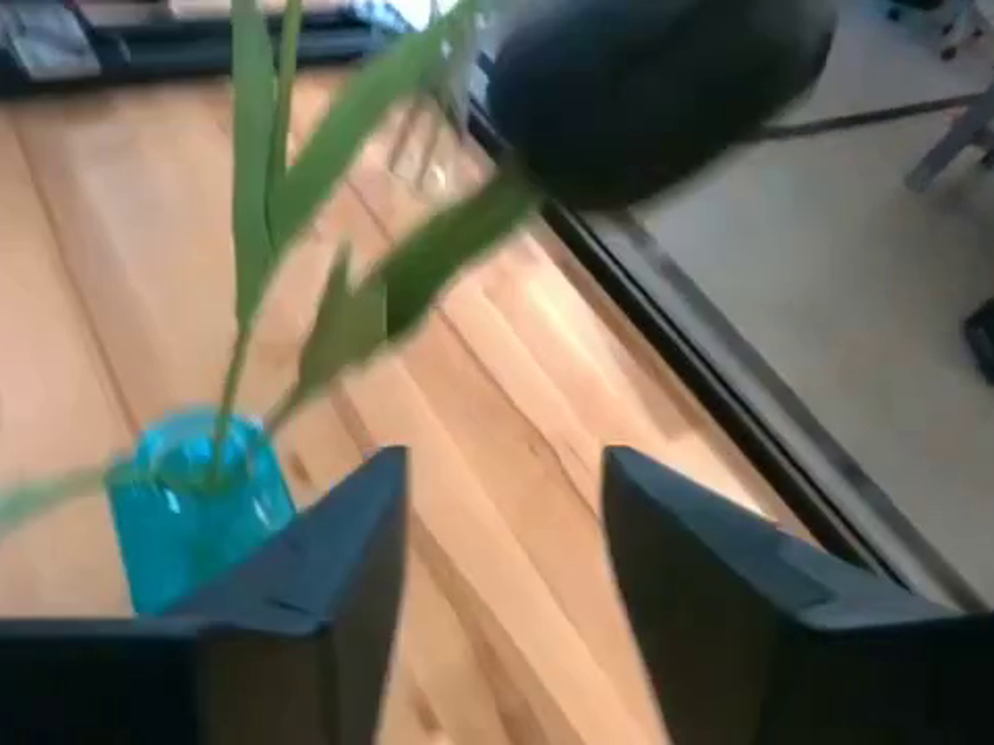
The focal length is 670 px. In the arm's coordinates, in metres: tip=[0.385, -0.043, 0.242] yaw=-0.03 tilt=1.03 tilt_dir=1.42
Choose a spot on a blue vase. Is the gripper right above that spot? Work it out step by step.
Blue vase: pixel (193, 518)
Where the gripper would land: (369, 739)
Offset right in the image ≈ -0.081 m
Offset up in the image ≈ 0.055 m
Image right, in the arm's axes = (cos(yaw), sin(yaw)) = (cos(-0.03), sin(-0.03)) = (1.000, -0.030)
Image up, in the arm's axes = (-sin(yaw), cos(yaw)) = (0.030, 1.000)
Move = offset right × image right + offset up × image up = -0.081 × (1.000, -0.030) + 0.055 × (0.030, 1.000) = (-0.079, 0.057) m
New position = tip + move = (0.385, -0.043) + (-0.079, 0.057) = (0.306, 0.014) m
Length of the move = √((-0.079)² + 0.057²) = 0.097 m
Lined up (within 0.02 m)? 0.097 ≥ 0.02, so no
